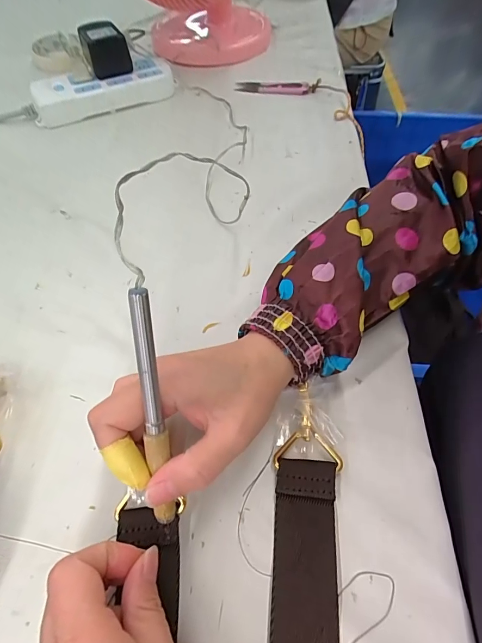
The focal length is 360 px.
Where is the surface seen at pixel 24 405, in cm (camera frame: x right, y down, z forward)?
(-15.6, 6.0, 25.9)

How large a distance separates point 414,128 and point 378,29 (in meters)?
0.36

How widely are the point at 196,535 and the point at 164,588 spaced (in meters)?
0.03

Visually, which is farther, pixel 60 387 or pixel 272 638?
pixel 60 387

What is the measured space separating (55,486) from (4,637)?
0.241 ft

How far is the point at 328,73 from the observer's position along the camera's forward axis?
53.7 cm

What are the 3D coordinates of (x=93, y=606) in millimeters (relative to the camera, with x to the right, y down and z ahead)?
(-62, 120, 151)

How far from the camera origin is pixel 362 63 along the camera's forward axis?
3.950 feet

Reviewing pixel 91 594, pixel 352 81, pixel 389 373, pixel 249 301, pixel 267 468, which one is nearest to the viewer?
pixel 91 594

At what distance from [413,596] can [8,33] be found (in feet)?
2.92

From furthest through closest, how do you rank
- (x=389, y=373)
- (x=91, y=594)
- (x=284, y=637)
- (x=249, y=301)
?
1. (x=249, y=301)
2. (x=389, y=373)
3. (x=284, y=637)
4. (x=91, y=594)

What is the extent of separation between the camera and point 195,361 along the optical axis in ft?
0.64

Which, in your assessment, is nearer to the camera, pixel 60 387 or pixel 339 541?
pixel 339 541

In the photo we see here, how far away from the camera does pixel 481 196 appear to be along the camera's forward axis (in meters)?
0.25

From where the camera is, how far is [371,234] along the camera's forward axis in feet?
0.83

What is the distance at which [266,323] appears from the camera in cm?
23.1

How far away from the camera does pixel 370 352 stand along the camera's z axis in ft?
0.89

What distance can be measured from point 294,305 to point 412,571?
0.17m

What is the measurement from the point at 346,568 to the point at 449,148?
0.29 metres

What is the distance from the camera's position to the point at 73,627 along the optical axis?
0.472 ft

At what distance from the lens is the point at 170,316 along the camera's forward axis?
30.1 centimetres

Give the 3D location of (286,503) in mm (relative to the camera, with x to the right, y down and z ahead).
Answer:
(28, 110, 217)

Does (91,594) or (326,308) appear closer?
(91,594)
